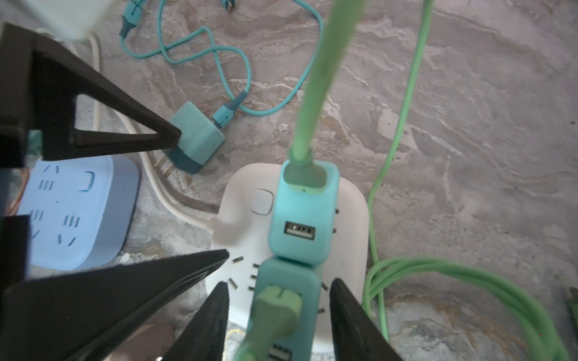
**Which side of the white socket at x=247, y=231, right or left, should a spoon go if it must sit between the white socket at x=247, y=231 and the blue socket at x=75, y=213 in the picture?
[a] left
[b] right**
a

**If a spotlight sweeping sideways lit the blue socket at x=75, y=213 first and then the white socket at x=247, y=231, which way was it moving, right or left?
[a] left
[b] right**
b

